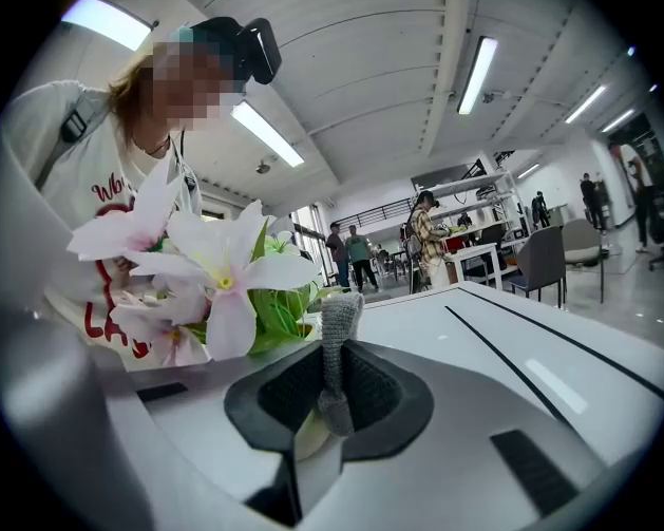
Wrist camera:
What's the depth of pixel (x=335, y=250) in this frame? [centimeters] The camera is 355.1 centimeters from pixel (x=335, y=250).
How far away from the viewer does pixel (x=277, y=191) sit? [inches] About 129.2 inches.
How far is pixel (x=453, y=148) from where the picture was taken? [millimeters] 2547 millimeters.
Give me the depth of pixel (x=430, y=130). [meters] Around 1.972 meters.
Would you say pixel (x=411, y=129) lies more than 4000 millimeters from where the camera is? no
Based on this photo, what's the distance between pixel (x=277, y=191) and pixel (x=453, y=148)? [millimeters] approx 4151 millimeters
